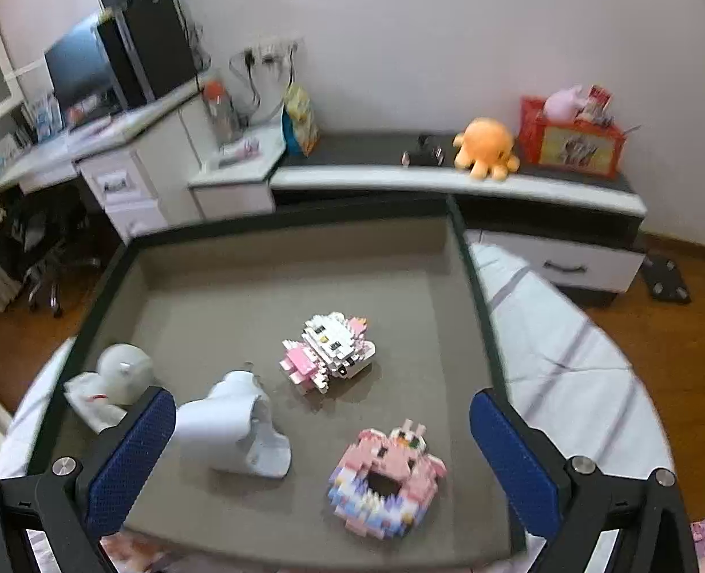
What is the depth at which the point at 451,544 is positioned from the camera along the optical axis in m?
0.143

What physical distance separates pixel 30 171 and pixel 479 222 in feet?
5.520

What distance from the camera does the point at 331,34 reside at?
0.959 metres

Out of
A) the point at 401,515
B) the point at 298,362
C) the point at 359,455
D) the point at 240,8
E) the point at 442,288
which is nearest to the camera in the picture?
the point at 401,515

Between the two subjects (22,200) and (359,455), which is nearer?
(359,455)

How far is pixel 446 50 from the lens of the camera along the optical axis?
93.1cm

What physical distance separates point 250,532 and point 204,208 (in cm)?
117.3

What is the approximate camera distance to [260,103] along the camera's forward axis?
118.4cm

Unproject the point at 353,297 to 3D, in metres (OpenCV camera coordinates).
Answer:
(0.001, 0.009, 0.267)

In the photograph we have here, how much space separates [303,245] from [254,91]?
3.802 feet

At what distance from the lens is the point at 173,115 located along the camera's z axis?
3.122 feet

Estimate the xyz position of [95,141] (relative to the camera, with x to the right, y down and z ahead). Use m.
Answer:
(-0.762, -0.447, 0.792)

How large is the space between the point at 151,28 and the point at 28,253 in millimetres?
1172

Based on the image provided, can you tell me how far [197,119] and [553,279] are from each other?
132.5 cm

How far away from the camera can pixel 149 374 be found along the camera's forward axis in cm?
20.9

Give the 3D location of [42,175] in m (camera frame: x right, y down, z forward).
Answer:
(-1.188, -0.445, 0.920)

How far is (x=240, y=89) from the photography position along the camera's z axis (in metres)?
1.146

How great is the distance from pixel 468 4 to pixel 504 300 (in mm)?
1069

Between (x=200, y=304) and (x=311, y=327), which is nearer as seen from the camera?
(x=311, y=327)

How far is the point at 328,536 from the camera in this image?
15.4cm

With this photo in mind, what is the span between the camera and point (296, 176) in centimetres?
103.2

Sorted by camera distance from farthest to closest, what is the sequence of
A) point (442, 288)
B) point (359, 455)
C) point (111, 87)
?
point (111, 87) → point (442, 288) → point (359, 455)

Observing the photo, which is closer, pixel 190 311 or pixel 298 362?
pixel 298 362
